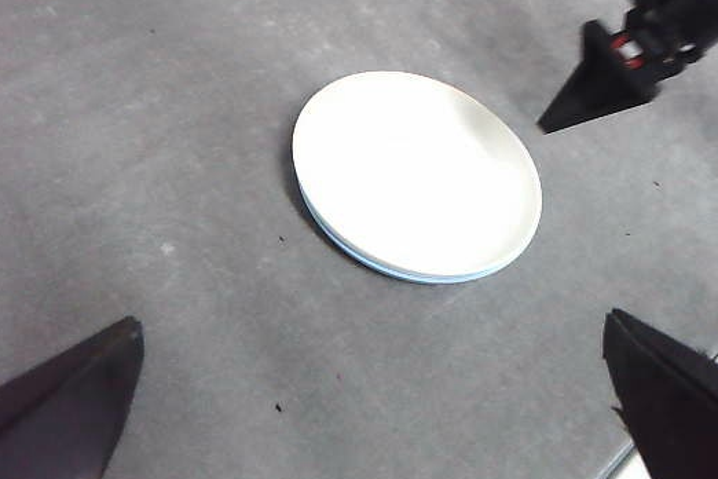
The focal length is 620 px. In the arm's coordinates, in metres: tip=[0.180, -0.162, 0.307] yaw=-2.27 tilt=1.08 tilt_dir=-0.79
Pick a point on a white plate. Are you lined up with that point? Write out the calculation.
White plate: at (416, 179)
Where the gripper would land if lowered straight down: below the image
Error right in the image ≈ 0.077 m
Error up in the image ≈ 0.277 m
Image right, in the arm's axes = (cos(yaw), sin(yaw)) = (cos(-2.27), sin(-2.27)) = (-0.644, -0.765)
Image up, in the arm's axes = (-sin(yaw), cos(yaw)) = (0.765, -0.644)
Move = error right × image right + error up × image up = 0.077 × (-0.644, -0.765) + 0.277 × (0.765, -0.644) = (0.162, -0.237) m
New position = tip + move = (0.180, -0.162) + (0.162, -0.237) = (0.342, -0.399) m
Distance to move = √(0.162² + (-0.237)²) = 0.287 m
Lined up (within 0.02 m)? 0.287 ≥ 0.02, so no
